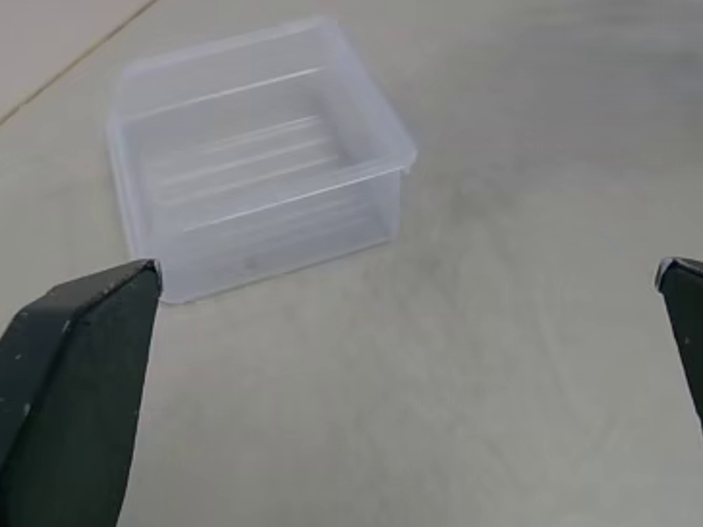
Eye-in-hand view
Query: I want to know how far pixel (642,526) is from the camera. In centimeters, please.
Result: 20.0 cm
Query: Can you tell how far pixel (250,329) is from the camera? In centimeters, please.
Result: 24.9 cm
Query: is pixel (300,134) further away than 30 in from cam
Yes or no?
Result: No
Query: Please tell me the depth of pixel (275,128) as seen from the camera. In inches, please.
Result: 12.2 in
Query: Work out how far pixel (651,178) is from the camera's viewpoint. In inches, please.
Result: 11.1 in
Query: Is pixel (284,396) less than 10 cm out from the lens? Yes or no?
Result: No
